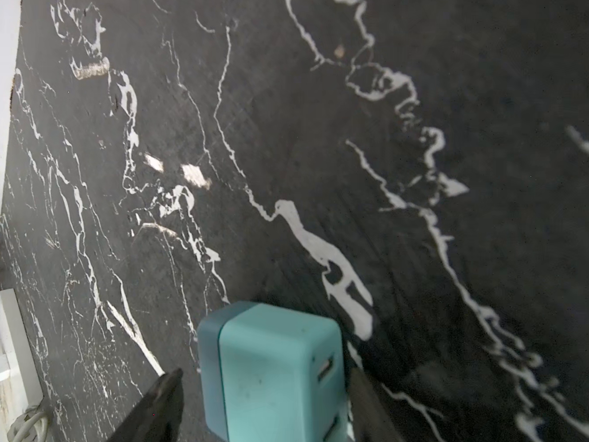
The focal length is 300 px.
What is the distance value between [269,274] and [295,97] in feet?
0.207

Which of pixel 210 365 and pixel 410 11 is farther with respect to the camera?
pixel 210 365

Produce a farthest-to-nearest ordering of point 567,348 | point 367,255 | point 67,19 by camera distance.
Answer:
point 67,19 → point 367,255 → point 567,348

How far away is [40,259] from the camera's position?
29.7 cm

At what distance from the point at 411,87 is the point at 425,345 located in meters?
0.068

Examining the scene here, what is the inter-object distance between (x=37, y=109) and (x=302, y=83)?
293 millimetres

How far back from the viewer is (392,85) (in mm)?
87

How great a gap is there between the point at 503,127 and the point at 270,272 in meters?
0.084

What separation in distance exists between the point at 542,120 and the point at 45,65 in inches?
12.87

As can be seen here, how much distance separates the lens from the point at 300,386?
0.278 feet

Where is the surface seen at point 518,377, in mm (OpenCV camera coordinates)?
(54, 36, 79)

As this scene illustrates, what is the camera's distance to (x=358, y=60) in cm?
9.1

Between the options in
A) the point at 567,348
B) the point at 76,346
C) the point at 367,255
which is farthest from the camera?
the point at 76,346

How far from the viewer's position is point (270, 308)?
109 millimetres

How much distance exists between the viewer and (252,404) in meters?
0.094

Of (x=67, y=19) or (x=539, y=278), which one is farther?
(x=67, y=19)

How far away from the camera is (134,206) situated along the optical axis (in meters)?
0.174

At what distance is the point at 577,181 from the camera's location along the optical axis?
6.9 centimetres

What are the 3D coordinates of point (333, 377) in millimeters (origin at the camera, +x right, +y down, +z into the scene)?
(12, 46, 96)

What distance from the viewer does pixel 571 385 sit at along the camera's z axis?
7.4 centimetres

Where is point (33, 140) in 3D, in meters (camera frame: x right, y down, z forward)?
(-0.260, -0.074, 0.272)

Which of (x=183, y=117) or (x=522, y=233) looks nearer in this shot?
(x=522, y=233)

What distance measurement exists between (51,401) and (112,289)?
0.257 m
